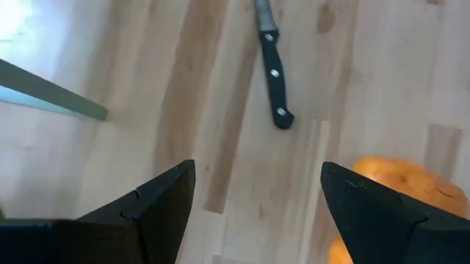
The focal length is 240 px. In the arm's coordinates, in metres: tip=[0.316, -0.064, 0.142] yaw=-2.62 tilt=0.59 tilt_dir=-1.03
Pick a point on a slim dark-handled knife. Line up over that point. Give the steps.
Slim dark-handled knife: pixel (283, 116)
Spot straight below the gripper: (249, 184)
Offset right in the picture ≈ 0.033 m
Offset up in the picture ≈ 0.064 m
Picture right, in the arm's axes = (cos(yaw), sin(yaw)) = (cos(-2.62), sin(-2.62)) = (-0.867, -0.498)
Picture up, in the arm's axes = (-sin(yaw), cos(yaw)) = (0.498, -0.867)
Move = offset right × picture right + offset up × picture up = 0.033 × (-0.867, -0.498) + 0.064 × (0.498, -0.867) = (0.003, -0.072) m
Target = tip + move = (0.316, -0.064) + (0.003, -0.072) = (0.319, -0.136) m
Length of the move = √(0.003² + (-0.072)²) = 0.072 m
Lined up to begin with (within 0.02 m)? 0.072 ≥ 0.02, so no
